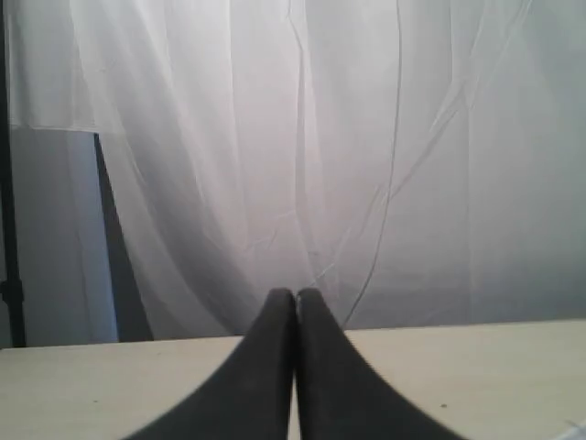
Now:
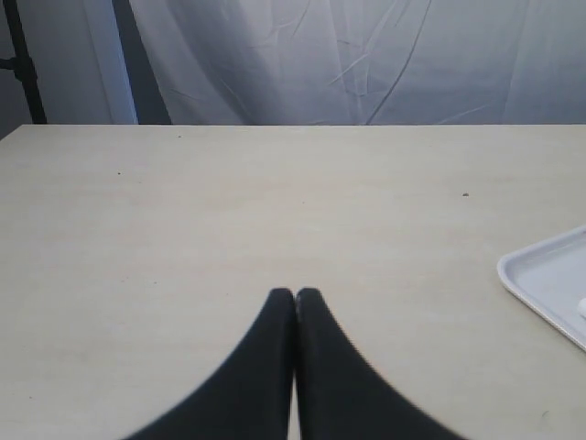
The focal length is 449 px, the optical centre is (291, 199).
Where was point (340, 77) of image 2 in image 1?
[313, 283]
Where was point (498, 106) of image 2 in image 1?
[463, 305]
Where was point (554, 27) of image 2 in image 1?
[496, 236]
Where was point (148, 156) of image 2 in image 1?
[124, 378]
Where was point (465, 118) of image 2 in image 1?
[435, 318]
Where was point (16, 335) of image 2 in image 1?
out of view
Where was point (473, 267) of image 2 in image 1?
out of view
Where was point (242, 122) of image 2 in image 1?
[220, 329]
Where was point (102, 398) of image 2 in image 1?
out of view
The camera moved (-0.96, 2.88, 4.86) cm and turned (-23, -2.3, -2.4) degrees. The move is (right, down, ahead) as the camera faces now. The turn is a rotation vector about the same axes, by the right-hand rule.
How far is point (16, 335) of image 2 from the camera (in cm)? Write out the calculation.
Same point in image 1: out of view, so can't triangulate
Depth by eye ≈ 34.2 cm
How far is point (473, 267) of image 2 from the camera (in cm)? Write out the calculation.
Same point in image 1: out of view, so can't triangulate
Depth by eye ≈ 40.1 cm
